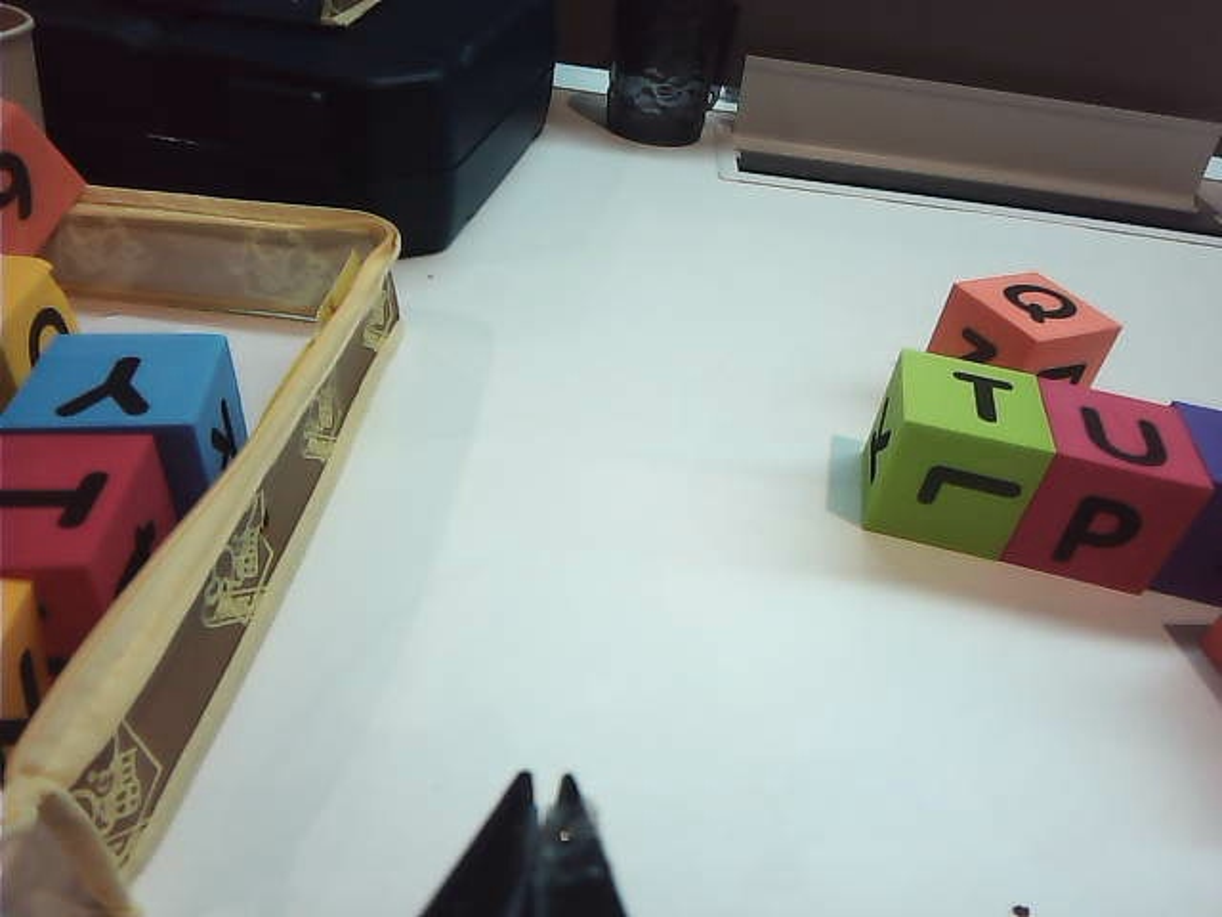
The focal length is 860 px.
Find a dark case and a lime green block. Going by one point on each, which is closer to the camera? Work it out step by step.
Dark case: at (401, 113), depth ≈ 40.1 cm
Lime green block: at (957, 457), depth ≈ 29.4 cm
Comparison: 29.4 < 40.1
Closer: lime green block
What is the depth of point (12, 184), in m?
0.328
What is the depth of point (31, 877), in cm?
17.2
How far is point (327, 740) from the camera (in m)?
0.227
